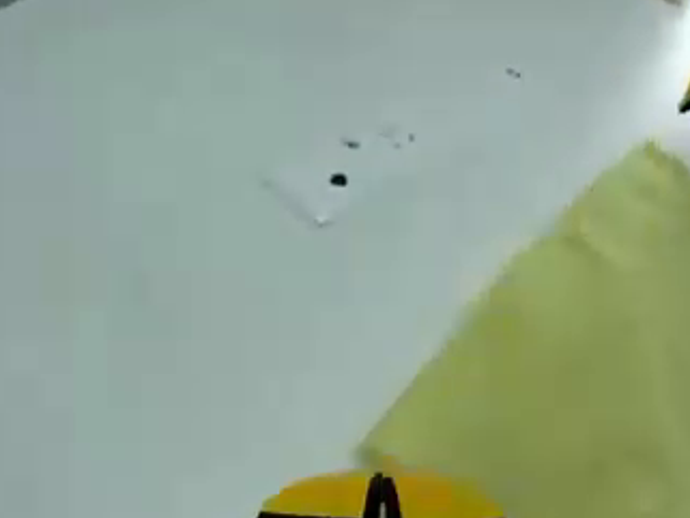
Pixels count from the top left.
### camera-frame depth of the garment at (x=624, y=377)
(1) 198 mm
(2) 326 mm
(1)

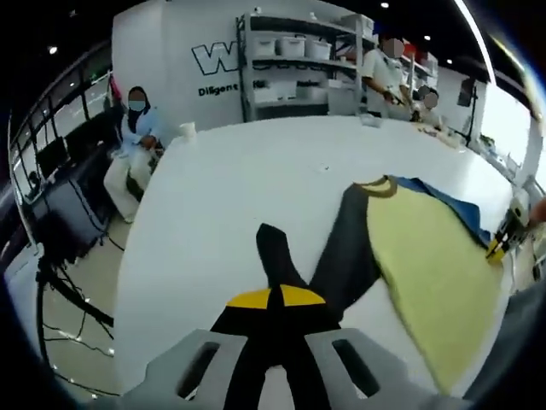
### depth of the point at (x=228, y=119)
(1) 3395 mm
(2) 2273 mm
(2)

